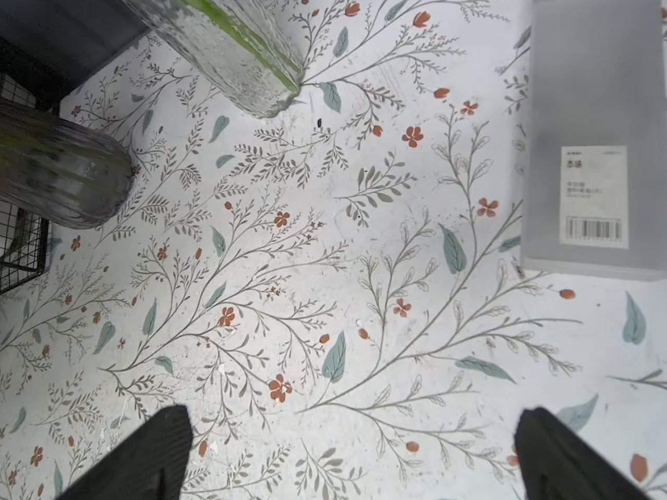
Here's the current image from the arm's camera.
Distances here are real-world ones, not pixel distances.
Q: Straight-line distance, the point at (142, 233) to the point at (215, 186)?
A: roughly 9.8 centimeters
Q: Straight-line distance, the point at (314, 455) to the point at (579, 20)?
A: roughly 32.2 centimeters
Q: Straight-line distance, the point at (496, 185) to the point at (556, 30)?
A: roughly 10.1 centimeters
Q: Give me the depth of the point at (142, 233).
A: roughly 38.1 centimeters
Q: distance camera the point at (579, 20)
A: roughly 20.7 centimeters
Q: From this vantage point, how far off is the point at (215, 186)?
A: roughly 35.1 centimeters
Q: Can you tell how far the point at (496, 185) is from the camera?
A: roughly 23.4 centimeters
